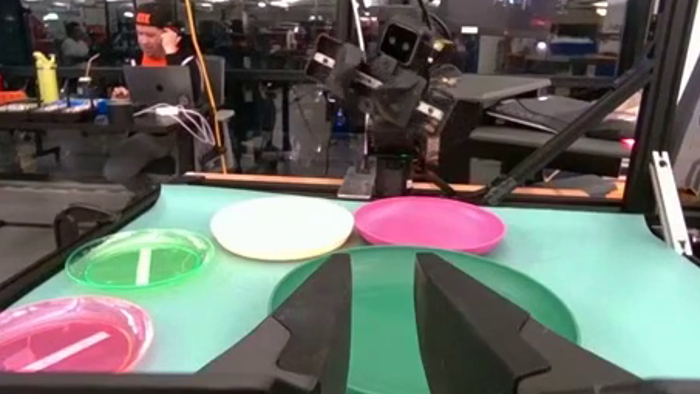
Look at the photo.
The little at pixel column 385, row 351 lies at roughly 41 centimeters from the camera.
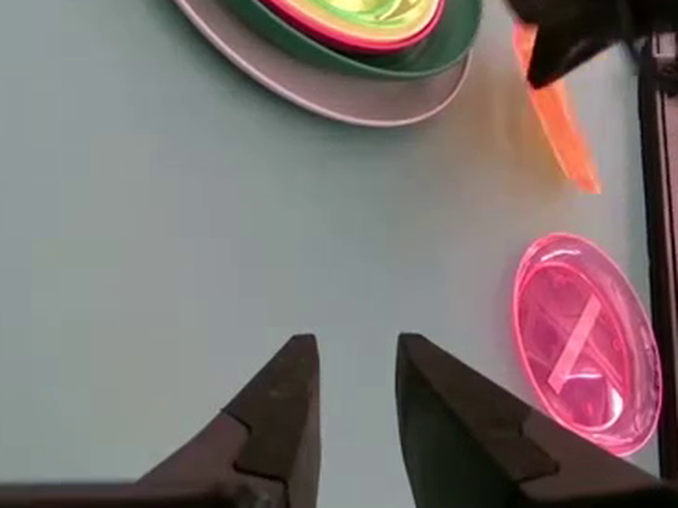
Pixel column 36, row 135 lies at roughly 26 centimeters from the camera.
